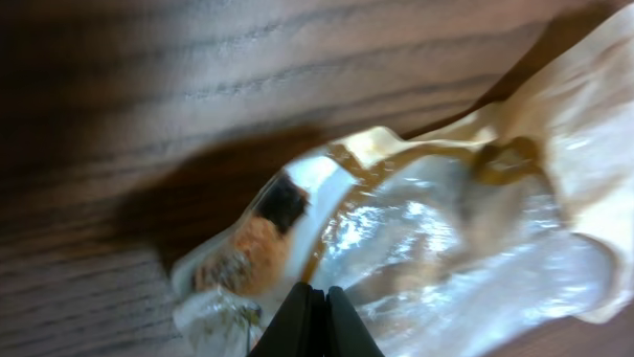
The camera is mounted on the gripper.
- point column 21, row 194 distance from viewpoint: 79 mm
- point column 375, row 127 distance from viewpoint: 118 mm
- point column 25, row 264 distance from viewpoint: 84 mm
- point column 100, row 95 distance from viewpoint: 80 mm
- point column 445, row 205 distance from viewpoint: 126 mm
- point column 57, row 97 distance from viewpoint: 76 mm
